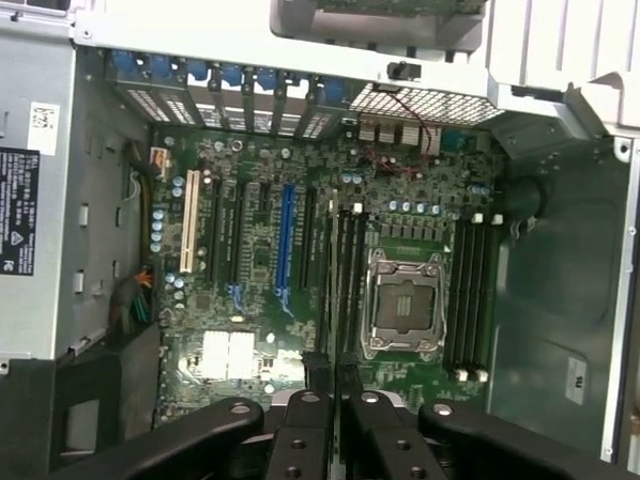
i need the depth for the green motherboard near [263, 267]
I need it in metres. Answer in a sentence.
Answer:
Relative to the camera, the green motherboard near [263, 267] sits at a depth of 0.375 m.
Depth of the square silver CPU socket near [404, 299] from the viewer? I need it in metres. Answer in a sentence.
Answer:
The depth of the square silver CPU socket near [404, 299] is 0.393 m.
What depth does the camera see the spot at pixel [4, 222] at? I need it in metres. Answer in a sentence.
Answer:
In this image, the depth of the spot at pixel [4, 222] is roughly 0.209 m.
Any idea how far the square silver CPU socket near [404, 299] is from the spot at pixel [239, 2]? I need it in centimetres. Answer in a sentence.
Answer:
The spot at pixel [239, 2] lies at a distance from the square silver CPU socket near [404, 299] of about 31.2 cm.
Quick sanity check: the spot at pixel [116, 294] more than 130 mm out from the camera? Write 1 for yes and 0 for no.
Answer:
1
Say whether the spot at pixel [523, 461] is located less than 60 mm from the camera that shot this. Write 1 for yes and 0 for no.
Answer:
0
